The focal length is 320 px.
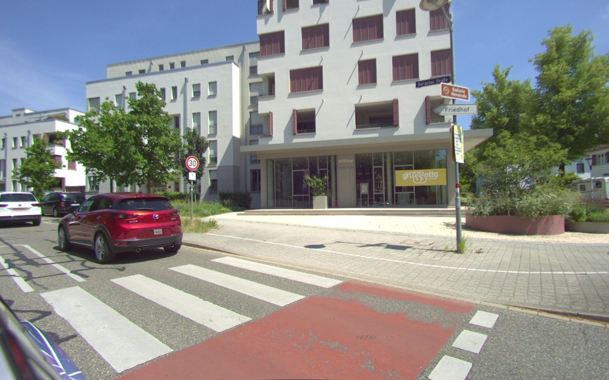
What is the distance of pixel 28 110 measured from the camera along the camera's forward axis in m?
47.2

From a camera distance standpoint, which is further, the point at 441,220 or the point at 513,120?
the point at 513,120

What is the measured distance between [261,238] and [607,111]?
22.0 m

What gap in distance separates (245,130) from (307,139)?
11.9 m

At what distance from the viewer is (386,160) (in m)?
20.4

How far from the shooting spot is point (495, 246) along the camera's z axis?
786 centimetres

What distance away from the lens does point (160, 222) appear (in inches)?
255

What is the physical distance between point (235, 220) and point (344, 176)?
25.9 ft

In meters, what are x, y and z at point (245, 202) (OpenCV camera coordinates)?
(-4.41, 1.11, 25.71)

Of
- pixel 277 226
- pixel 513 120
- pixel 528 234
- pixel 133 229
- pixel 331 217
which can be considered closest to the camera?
pixel 133 229

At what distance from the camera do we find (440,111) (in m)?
7.53

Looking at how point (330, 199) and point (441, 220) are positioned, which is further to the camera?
point (330, 199)

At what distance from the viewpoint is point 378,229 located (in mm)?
12185

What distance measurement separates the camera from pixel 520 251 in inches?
293

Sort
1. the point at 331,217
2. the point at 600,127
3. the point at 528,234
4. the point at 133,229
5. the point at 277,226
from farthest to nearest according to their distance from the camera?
1. the point at 600,127
2. the point at 331,217
3. the point at 277,226
4. the point at 528,234
5. the point at 133,229

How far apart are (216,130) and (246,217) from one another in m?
15.2

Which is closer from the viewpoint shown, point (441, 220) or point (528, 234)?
point (528, 234)

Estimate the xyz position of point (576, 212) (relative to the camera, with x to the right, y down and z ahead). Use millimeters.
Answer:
(9395, 776, 10727)

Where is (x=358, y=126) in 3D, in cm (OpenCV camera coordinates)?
(442, -454, 2372)

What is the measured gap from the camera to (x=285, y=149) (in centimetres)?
2059

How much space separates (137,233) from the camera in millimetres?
6159

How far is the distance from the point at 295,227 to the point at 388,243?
17.3 feet

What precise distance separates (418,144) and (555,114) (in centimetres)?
1038
